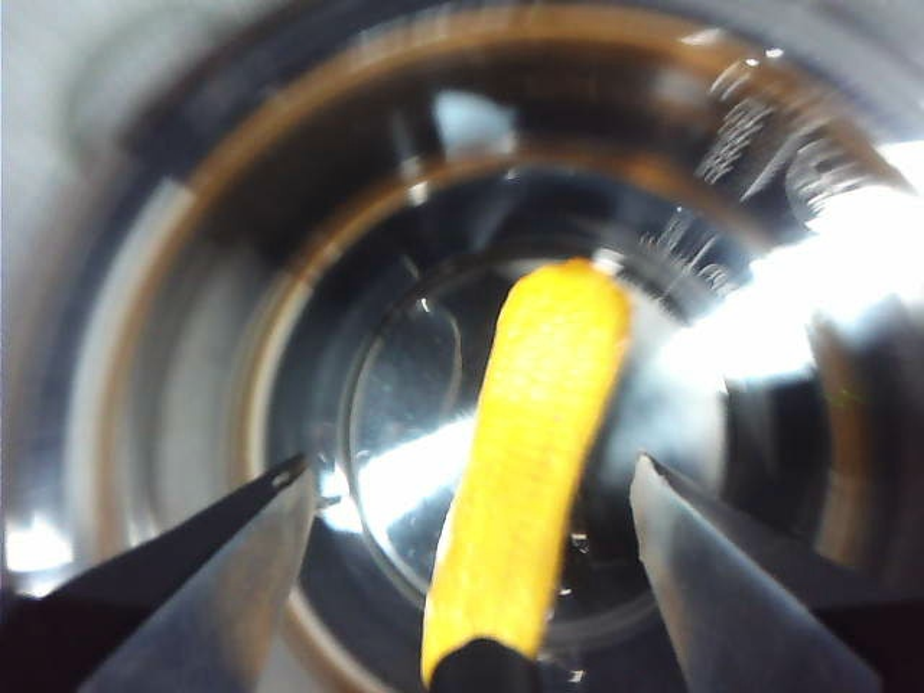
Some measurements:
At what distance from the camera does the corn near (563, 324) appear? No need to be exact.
That's 17 cm.
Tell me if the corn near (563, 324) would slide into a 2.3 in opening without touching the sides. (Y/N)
Y
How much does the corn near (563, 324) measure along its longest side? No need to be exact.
My estimate is 10 cm.
